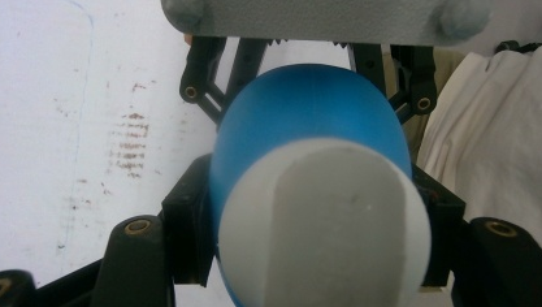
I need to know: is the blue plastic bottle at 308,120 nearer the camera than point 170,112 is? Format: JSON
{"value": true}
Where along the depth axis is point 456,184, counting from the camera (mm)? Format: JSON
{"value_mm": 363}
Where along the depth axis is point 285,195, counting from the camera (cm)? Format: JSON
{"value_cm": 5.4}
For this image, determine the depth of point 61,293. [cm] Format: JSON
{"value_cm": 6.1}
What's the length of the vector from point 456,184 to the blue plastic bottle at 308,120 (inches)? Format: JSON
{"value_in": 15.1}
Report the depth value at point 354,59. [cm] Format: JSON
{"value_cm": 10.6}
